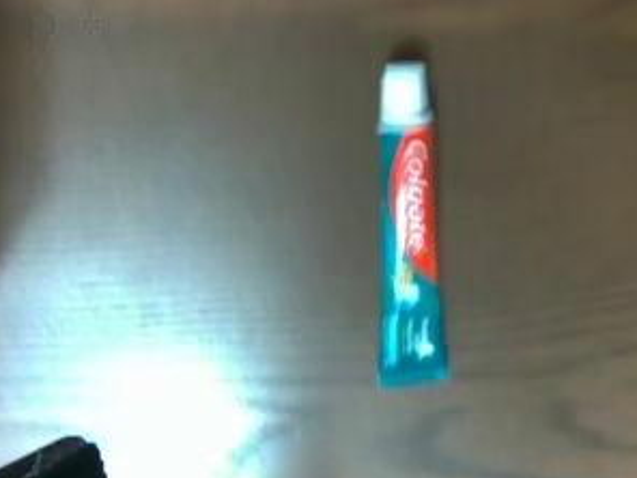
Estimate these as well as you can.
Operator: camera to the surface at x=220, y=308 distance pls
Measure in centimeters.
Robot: It's 32.0 centimeters away.
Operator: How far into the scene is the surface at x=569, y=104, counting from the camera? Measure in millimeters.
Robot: Somewhere near 298 millimeters.
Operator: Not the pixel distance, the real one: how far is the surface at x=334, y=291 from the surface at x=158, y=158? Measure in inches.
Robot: Close to 3.7 inches.
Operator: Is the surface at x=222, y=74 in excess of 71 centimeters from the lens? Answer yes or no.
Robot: No.
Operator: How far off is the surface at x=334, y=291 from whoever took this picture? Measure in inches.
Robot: It's 12.6 inches away.
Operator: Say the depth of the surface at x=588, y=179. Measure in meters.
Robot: Depth: 0.308 meters.
